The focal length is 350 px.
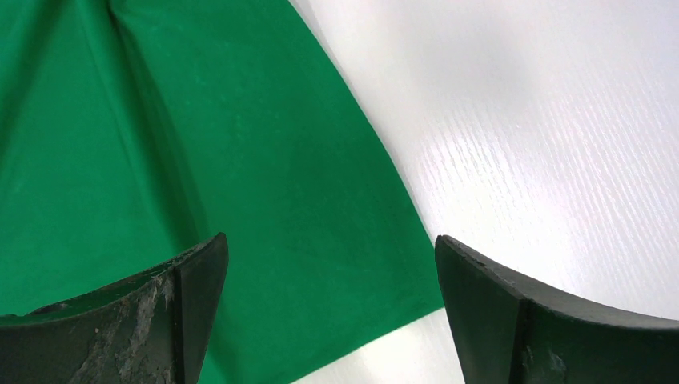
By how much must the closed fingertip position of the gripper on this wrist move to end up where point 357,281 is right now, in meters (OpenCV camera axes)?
(0.016, 0.036, 0.078)

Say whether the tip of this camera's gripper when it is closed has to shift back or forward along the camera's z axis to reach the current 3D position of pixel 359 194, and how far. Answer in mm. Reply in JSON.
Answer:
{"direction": "forward", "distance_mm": 74}

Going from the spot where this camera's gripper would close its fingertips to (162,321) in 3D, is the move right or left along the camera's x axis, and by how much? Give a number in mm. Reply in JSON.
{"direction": "left", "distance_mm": 44}

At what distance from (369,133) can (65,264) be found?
0.249m

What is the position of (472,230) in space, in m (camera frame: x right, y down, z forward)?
(0.082, 0.023, 0.214)

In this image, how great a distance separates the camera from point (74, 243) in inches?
10.15

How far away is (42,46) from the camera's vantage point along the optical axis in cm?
24.9

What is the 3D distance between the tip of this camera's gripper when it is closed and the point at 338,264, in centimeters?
8.4

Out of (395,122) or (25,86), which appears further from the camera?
(25,86)

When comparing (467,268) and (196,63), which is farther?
(196,63)

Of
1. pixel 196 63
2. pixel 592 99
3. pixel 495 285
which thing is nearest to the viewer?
pixel 495 285

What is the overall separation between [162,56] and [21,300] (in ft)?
0.723

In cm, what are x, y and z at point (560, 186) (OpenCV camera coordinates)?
(13.2, -0.4, 20.5)

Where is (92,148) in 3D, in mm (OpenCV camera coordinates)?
(-181, -34, 250)

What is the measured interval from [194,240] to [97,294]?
0.162m

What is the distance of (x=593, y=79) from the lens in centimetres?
19.9

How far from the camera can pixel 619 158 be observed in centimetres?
19.9

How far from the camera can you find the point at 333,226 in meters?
0.227

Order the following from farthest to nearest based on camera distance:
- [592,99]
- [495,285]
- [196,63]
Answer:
[196,63], [592,99], [495,285]

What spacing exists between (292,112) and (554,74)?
0.525 feet

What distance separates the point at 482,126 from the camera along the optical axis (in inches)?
8.25

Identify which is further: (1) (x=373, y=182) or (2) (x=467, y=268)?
(1) (x=373, y=182)

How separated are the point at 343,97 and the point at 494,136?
0.096m

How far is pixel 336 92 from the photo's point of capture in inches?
8.68

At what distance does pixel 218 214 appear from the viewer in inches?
9.38

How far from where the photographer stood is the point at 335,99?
22.1 centimetres

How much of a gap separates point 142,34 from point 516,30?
0.802ft
